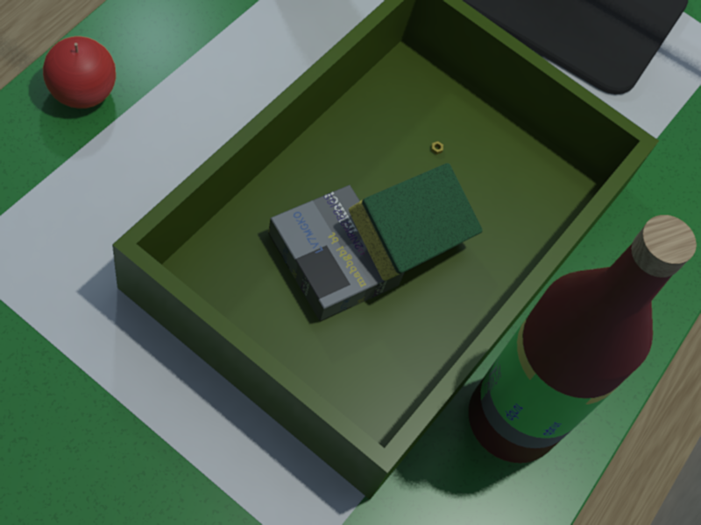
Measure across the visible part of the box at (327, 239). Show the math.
Real span ~ 9.4 cm
Endpoints: (306, 203), (364, 301)
Span in pixels = sqrt((364 - 306)**2 + (301 - 203)**2) = 114 px
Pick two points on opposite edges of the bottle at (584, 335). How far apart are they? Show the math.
Real span ~ 7.3 cm
Endpoints: (543, 294), (627, 377)
Span in pixels = sqrt((627 - 543)**2 + (377 - 294)**2) = 118 px
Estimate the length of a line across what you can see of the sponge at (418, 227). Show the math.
Real span ~ 6.5 cm
Endpoints: (397, 184), (433, 257)
Span in pixels = sqrt((433 - 397)**2 + (257 - 184)**2) = 81 px
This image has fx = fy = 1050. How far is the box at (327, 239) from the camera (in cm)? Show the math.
Distance from the camera = focal length * real span / span in pixels = 1050 * 9.4 / 114 = 86.6 cm
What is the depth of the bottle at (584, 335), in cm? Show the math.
Distance from the camera = focal length * real span / span in pixels = 1050 * 7.3 / 118 = 65.0 cm
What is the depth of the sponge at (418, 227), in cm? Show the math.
Distance from the camera = focal length * real span / span in pixels = 1050 * 6.5 / 81 = 84.3 cm
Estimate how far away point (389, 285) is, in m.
0.86
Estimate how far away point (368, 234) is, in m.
0.83
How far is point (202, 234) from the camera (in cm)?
86.9
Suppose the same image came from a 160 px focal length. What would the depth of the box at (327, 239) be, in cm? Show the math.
Distance from the camera = focal length * real span / span in pixels = 160 * 9.4 / 114 = 13.2 cm
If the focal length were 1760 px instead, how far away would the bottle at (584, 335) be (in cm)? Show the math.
Distance from the camera = focal length * real span / span in pixels = 1760 * 7.3 / 118 = 108.9 cm
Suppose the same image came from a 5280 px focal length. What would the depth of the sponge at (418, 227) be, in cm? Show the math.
Distance from the camera = focal length * real span / span in pixels = 5280 * 6.5 / 81 = 423.7 cm
